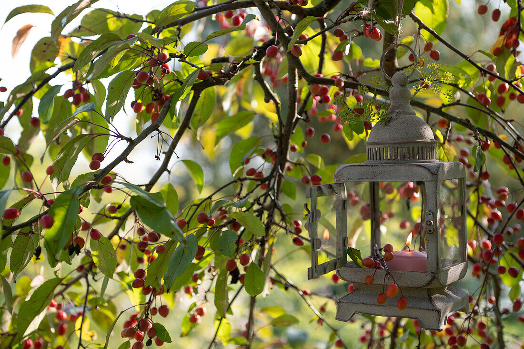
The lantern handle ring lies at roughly 63.3 cm from the camera.
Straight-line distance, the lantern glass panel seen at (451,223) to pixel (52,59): 51.0 cm.
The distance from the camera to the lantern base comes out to 62.4 cm.
